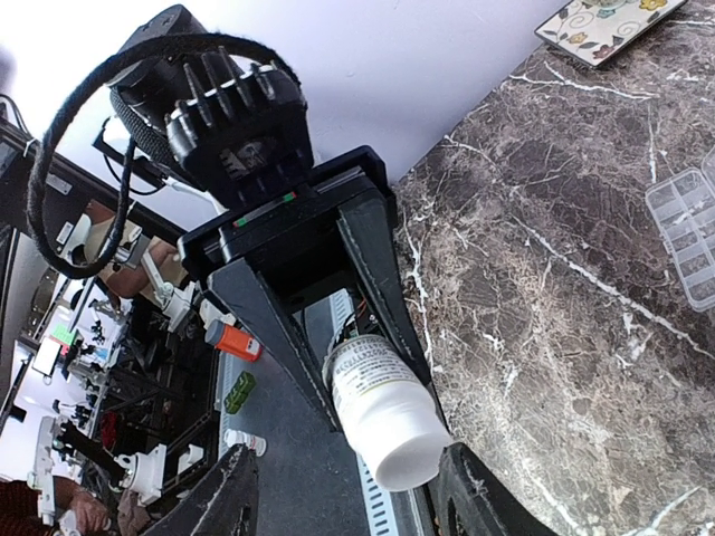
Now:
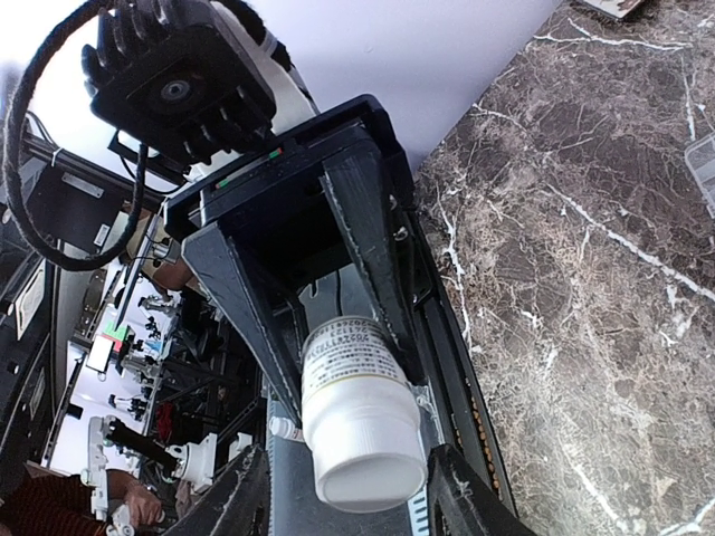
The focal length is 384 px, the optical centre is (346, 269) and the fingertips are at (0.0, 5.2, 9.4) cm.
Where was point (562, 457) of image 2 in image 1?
[522, 470]
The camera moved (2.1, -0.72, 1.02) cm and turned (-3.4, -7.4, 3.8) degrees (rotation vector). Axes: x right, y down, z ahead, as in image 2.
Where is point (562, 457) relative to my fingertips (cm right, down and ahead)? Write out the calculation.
Same point in image 1: (522, 470)
Lens distortion: too large to triangulate
Depth by eye ≈ 25.3 cm
Right of the camera ≈ 17.6 cm
Down from the camera ≈ 15.4 cm
Offset = (right, down, depth) − fingertips = (17.6, 15.4, 25.3) − (0.0, 5.2, 9.4) = (17.6, 10.2, 15.9) cm
If I closed now, would that point be between the fingertips? no
